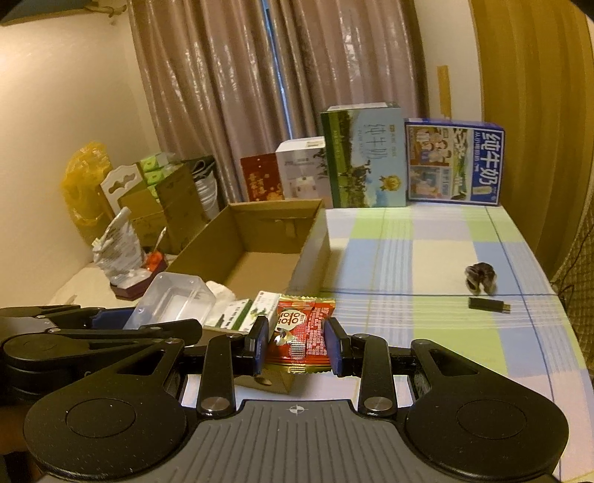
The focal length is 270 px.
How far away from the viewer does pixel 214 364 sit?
76mm

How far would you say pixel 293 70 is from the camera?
4.294ft

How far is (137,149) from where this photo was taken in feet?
5.605

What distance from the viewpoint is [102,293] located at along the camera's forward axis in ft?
3.693

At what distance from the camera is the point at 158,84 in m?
1.555

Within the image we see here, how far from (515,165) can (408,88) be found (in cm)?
88.9

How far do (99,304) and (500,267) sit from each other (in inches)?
58.22

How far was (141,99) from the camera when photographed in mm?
1585

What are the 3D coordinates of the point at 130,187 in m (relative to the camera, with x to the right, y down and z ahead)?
(-0.965, -0.410, 1.391)

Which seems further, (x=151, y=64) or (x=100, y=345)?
(x=151, y=64)

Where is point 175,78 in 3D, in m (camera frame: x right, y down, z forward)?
(-0.822, -1.231, 1.489)

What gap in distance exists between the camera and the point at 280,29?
1.165 meters

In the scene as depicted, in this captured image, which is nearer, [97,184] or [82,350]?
[82,350]

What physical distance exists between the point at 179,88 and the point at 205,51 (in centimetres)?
33.8

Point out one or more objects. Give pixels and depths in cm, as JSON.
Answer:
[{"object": "red snack packet", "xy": [300, 331], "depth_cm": 14.3}, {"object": "dark hair scrunchie", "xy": [480, 277], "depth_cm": 41.6}, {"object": "checked tablecloth", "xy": [427, 260], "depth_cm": 52.3}, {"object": "black USB stick", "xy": [488, 305], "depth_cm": 38.7}]

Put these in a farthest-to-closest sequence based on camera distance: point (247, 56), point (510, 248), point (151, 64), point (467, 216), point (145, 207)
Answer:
point (151, 64), point (247, 56), point (145, 207), point (467, 216), point (510, 248)

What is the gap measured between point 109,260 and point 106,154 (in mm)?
727

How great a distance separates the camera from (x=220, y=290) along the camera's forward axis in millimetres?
475
